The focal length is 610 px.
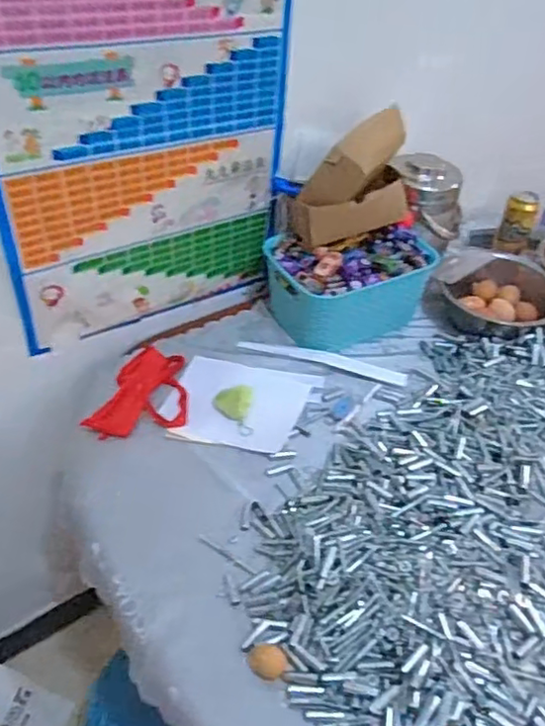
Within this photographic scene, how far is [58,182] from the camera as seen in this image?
2.788 ft

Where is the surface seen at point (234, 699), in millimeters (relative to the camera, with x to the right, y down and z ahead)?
(-40, 362, 665)

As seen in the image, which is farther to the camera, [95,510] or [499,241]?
[499,241]

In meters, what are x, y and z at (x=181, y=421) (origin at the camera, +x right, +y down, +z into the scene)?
(-0.140, 0.091, 0.952)

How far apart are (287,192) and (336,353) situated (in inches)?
11.56

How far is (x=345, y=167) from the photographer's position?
0.949 meters

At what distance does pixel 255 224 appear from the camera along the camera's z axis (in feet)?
3.637

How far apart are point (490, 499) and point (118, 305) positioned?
652 millimetres

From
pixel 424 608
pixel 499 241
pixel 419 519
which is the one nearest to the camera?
pixel 424 608

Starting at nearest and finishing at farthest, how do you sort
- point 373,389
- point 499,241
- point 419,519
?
point 419,519
point 373,389
point 499,241

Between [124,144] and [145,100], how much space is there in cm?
6.8

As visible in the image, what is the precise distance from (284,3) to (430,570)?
0.809 metres

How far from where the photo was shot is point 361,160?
0.938 meters

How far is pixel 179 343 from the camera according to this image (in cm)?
107.5

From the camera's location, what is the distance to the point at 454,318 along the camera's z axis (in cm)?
112.5

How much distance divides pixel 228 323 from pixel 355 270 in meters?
0.262

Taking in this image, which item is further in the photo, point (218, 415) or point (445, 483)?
point (218, 415)

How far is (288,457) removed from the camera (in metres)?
0.914

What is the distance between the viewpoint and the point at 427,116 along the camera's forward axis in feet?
6.026

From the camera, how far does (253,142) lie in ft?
3.272

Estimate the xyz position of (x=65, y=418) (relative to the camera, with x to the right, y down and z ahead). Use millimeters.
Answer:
(-344, 93, 1038)

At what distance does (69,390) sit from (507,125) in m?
1.560

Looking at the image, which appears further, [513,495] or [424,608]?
[513,495]
